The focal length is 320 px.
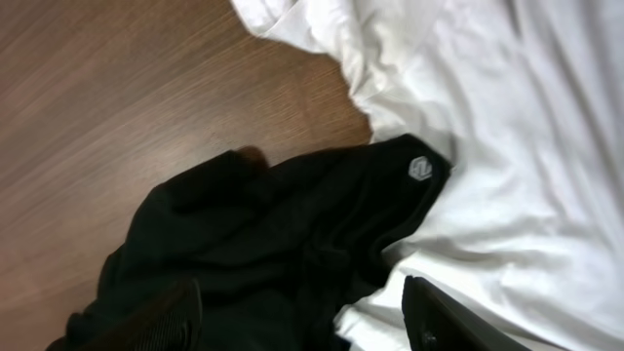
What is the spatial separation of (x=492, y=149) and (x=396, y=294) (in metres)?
0.132

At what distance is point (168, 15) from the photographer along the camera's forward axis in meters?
0.284

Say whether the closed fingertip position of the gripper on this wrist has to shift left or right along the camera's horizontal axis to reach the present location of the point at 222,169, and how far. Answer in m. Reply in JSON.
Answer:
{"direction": "left", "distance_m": 0.071}

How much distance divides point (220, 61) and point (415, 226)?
0.211m

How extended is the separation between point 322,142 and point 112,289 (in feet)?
0.877

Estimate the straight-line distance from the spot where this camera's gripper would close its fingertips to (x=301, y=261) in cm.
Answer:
15.8

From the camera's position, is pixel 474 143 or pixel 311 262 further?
pixel 311 262

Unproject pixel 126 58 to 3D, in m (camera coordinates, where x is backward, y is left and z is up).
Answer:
(-0.308, 0.179, 0.113)

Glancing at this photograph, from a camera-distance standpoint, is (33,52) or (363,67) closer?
(363,67)

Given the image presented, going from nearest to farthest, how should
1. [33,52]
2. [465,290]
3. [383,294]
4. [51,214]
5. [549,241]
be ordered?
[549,241]
[465,290]
[383,294]
[33,52]
[51,214]

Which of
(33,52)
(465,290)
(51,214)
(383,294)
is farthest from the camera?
(51,214)

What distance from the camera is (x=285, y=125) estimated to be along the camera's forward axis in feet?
0.862

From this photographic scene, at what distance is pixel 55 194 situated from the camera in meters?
0.377

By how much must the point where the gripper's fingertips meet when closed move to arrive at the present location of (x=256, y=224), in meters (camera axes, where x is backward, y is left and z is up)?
(-0.154, 0.041, -0.004)

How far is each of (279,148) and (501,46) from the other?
17.5cm

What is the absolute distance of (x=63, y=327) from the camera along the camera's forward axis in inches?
16.32

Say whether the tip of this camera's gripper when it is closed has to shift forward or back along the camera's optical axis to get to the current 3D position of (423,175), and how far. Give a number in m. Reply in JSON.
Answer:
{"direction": "forward", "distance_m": 0.124}

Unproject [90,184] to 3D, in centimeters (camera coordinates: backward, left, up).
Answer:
(-35.3, 24.6, -1.1)

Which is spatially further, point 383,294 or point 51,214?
point 51,214

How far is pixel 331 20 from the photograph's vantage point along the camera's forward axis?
0.231m

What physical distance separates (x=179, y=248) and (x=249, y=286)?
0.244 ft

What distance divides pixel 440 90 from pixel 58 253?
1.545 feet

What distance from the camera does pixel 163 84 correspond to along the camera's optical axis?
29.8cm

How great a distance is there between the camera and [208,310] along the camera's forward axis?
27.3cm

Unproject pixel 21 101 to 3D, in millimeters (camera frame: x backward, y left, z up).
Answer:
(-371, 339, 86)

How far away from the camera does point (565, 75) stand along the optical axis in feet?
0.640

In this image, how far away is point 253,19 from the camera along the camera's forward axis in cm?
25.6
